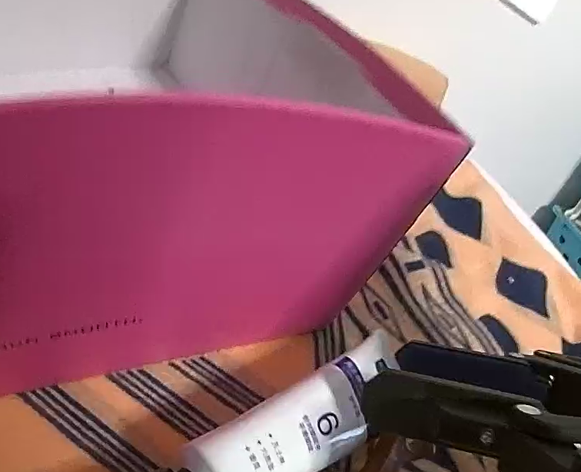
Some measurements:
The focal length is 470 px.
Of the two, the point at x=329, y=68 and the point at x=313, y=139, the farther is the point at x=329, y=68.
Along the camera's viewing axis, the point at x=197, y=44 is 293 mm out.
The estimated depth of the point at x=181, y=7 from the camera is 298 mm.
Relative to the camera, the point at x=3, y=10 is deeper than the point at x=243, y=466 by 121 mm.
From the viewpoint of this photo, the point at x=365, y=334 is 215 mm away.
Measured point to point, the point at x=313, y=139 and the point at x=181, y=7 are 242 mm apart.
